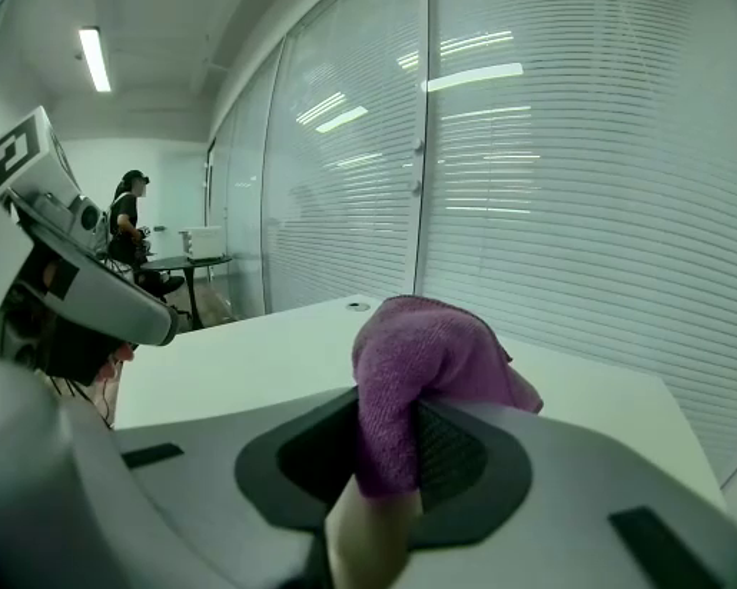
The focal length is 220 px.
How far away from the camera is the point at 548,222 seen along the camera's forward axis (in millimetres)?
334

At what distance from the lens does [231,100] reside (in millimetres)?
1658

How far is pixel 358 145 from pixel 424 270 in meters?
0.474

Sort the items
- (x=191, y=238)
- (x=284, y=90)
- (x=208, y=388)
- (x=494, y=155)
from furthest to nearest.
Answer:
(x=191, y=238) → (x=284, y=90) → (x=494, y=155) → (x=208, y=388)

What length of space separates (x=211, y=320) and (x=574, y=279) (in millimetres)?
2784

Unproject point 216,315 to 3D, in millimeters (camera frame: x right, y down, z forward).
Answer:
(-1748, 262, 2234)

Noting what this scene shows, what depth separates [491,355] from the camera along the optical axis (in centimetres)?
10.3

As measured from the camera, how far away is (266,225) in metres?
1.192

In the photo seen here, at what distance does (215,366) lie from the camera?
289 millimetres

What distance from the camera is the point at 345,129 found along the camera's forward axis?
0.642m

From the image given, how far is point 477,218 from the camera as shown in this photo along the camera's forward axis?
0.438 m

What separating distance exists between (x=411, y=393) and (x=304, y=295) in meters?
0.968

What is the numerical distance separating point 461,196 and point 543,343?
38.6 cm

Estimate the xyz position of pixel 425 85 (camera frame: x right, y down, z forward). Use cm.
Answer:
(14.6, -55.9, 41.2)

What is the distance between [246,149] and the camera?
1339mm

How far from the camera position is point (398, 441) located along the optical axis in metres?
0.086

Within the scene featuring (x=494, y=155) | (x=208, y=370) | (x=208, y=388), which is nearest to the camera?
(x=208, y=388)

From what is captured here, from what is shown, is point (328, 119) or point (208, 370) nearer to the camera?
point (208, 370)

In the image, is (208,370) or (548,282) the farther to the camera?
(548,282)

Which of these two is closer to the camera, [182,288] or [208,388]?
[208,388]

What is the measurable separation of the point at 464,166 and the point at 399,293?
379 millimetres

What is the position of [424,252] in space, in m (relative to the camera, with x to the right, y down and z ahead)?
(0.148, -0.111, 0.551)

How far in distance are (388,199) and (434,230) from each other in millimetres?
171
